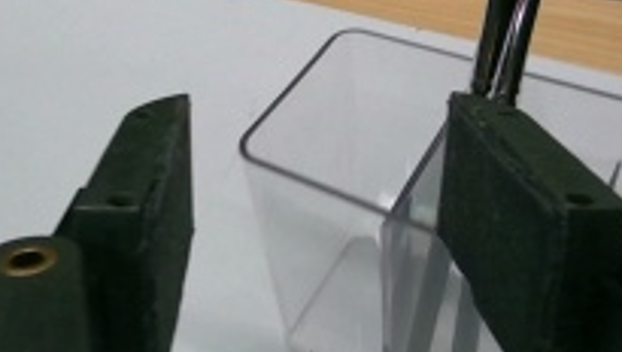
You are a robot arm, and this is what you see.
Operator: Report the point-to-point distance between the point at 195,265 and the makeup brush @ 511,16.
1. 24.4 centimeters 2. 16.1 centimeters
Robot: 2.
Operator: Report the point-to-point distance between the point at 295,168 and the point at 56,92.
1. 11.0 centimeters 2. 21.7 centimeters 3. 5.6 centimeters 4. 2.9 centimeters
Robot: 2.
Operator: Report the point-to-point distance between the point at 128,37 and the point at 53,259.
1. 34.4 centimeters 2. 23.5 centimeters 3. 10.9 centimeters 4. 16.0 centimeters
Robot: 1.
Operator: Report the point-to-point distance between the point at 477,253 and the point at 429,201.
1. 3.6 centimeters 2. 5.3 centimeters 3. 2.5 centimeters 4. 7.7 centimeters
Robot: 4.
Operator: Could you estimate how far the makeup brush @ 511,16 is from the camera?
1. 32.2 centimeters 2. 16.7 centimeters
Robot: 2.
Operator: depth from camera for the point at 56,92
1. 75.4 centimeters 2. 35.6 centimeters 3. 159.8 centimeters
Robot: 2.
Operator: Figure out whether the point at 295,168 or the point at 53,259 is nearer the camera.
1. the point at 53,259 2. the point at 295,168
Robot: 1.
